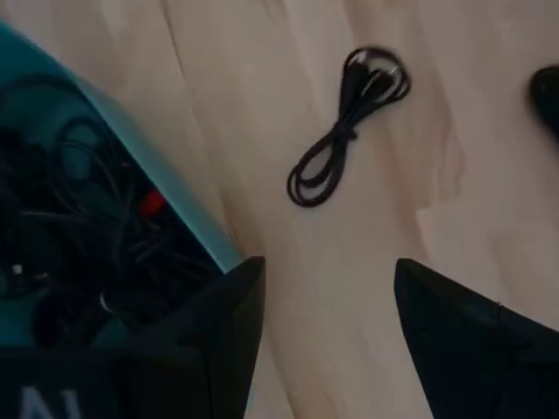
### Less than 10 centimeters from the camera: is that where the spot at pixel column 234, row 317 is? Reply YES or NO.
YES

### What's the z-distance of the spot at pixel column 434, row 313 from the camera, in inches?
3.2

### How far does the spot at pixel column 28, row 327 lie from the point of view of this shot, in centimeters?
30.5

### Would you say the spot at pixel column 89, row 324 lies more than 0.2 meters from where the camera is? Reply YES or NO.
YES

